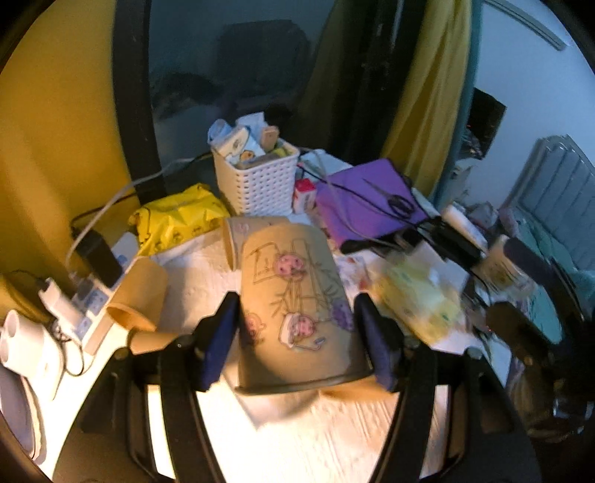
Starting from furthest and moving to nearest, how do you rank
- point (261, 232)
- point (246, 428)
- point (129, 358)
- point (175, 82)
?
point (175, 82) > point (246, 428) > point (261, 232) > point (129, 358)

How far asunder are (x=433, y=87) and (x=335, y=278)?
934 mm

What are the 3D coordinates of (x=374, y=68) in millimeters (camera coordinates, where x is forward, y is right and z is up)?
(628, 293, 643)

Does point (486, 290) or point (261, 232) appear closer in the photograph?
point (261, 232)

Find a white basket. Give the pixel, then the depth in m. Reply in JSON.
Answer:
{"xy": [260, 186], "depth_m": 0.294}

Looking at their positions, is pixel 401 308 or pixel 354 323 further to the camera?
pixel 401 308

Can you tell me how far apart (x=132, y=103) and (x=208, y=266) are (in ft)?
0.826

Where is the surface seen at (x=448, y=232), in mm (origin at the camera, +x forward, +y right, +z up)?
(353, 282, 16)

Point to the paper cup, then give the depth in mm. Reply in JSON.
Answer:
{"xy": [298, 308], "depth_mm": 90}

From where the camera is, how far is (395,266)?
27.0cm

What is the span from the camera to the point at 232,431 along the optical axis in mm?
166

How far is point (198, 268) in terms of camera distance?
0.967ft

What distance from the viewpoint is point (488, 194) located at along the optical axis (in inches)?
56.43

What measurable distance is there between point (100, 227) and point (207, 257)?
0.160m

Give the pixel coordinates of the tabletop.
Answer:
[316,438]

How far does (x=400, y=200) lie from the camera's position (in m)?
0.395

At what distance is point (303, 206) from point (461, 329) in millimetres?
328

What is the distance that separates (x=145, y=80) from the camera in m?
0.196

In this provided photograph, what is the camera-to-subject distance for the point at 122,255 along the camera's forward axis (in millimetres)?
257

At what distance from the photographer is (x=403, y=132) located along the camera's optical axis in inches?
30.40
